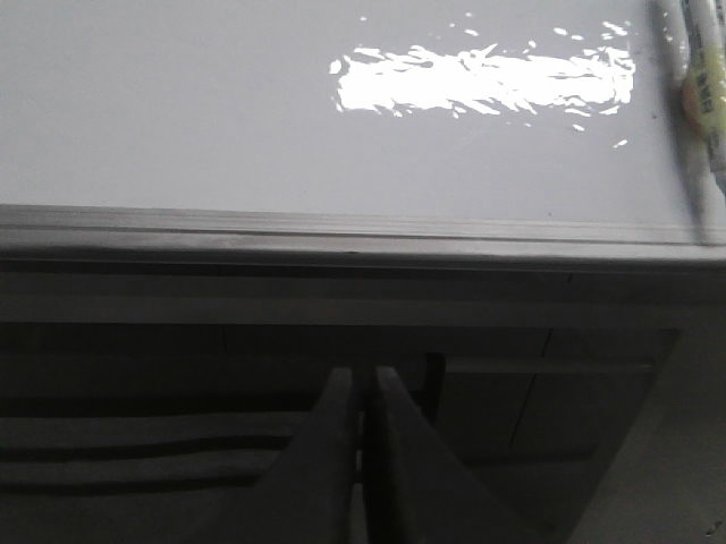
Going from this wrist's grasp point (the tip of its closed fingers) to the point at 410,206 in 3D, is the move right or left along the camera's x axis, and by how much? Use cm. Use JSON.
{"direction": "right", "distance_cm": 2.1}

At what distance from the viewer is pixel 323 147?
252mm

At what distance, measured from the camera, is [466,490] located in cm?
7.2

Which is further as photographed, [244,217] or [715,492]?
[715,492]

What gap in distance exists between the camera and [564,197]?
0.258m

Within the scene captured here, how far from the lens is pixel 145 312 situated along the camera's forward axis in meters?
0.272

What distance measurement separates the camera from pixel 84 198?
236mm

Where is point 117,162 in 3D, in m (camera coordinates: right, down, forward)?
(-0.105, -0.037, 0.241)

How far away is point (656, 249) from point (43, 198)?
26.6 centimetres

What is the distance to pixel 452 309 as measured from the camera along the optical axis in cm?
30.0

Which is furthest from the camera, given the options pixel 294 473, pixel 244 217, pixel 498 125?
pixel 498 125

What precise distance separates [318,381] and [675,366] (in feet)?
0.763

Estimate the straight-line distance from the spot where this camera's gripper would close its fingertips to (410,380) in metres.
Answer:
0.253

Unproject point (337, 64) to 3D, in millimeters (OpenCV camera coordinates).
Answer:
(-12, -86, 259)

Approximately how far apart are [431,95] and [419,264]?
8.0cm

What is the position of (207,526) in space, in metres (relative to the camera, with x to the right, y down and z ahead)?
(-0.017, 0.031, 0.063)

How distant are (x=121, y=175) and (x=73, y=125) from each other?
31mm

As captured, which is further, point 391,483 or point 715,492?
point 715,492

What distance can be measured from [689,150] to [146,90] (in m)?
0.251

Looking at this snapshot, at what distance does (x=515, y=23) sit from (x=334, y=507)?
26.0cm

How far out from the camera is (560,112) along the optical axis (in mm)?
265

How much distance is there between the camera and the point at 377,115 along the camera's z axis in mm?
257

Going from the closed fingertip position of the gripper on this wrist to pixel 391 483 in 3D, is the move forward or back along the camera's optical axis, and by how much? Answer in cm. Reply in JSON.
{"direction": "back", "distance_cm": 4.1}

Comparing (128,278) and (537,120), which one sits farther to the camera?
(537,120)

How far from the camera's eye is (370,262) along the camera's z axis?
24.3 cm

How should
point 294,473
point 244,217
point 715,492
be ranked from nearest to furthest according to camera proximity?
point 294,473 < point 244,217 < point 715,492

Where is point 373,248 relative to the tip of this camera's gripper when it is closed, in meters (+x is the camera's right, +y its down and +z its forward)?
(0.005, -0.033, 0.124)
